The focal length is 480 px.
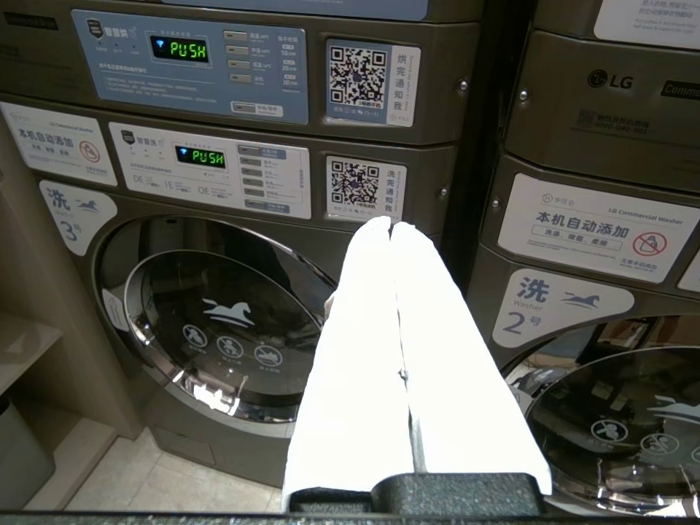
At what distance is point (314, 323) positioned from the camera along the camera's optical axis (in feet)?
2.59

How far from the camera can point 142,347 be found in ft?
3.18

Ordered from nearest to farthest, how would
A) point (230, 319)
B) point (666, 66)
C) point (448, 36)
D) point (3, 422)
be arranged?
point (666, 66), point (448, 36), point (230, 319), point (3, 422)

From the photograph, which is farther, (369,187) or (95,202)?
(95,202)

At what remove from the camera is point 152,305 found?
89.3 cm

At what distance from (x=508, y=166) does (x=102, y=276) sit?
2.379 ft

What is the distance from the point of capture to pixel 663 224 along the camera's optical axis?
0.52m

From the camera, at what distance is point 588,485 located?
848mm

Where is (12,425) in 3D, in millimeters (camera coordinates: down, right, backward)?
(379, -785, -1081)

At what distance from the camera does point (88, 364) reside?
1.11 meters

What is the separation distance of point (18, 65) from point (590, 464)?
107.5cm

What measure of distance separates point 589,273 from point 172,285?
65.9 centimetres

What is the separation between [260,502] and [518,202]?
1038mm

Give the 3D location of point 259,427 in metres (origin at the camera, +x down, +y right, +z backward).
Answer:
(0.354, -0.195, -1.009)

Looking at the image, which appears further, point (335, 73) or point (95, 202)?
point (95, 202)

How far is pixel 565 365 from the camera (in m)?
0.70

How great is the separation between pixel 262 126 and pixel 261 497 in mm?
1019

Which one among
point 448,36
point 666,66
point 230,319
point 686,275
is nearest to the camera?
point 666,66

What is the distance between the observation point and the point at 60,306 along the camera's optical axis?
97.8cm

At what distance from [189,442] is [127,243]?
0.65 metres

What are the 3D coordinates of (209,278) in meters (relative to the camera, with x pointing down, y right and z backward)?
(0.028, -0.237, -0.797)

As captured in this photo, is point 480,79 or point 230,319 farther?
point 230,319

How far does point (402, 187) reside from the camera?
602mm
